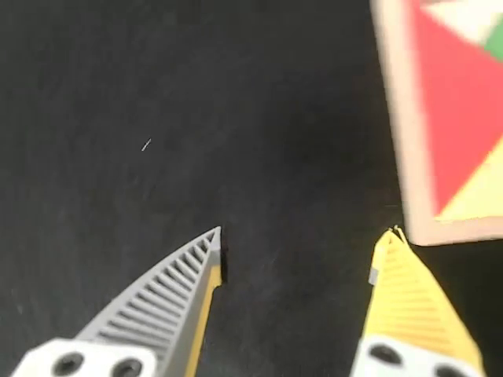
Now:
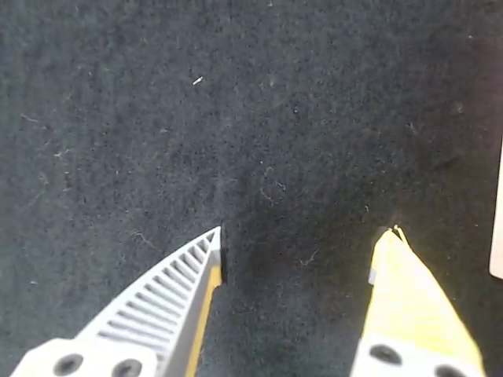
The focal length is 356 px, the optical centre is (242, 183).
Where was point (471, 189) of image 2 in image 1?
[377, 183]
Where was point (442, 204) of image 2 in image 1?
[356, 200]
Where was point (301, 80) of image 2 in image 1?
[222, 129]
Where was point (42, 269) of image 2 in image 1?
[70, 316]
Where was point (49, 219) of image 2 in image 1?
[64, 279]
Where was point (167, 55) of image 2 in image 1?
[113, 135]
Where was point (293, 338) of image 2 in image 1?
[266, 324]
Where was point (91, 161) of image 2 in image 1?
[81, 230]
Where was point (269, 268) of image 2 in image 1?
[236, 278]
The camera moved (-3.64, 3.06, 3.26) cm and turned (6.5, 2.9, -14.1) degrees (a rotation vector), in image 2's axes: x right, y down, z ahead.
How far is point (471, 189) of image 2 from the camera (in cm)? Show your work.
Match in image 1: (377, 183)
Lens distortion: small
With the camera's turn undone = (377, 183) rotated by (-6.5, -2.9, 14.1) degrees = (349, 253)
Parallax in x = 349 − 471 = -122 px
Pixels from centre = 349 − 242 = 107 px
Depth = (focal length × move right − pixels from centre × move ahead) / parallax = (356 × (-3.64) − 107 × 3.26) / (-122) = (-1295.84 − 348.82) / (-122) = -1644.66 / (-122) = 13.5 cm
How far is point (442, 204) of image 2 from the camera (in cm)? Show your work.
Match in image 1: (356, 200)
Lens distortion: small
With the camera's turn undone = (356, 200) rotated by (-6.5, -2.9, 14.1) degrees = (326, 265)
Parallax in x = 326 − 442 = -116 px
Pixels from centre = 326 − 242 = 84 px
Depth = (focal length × move right − pixels from centre × move ahead) / parallax = (356 × (-3.64) − 84 × 3.26) / (-116) = (-1295.84 − 273.84) / (-116) = -1569.68 / (-116) = 13.5 cm
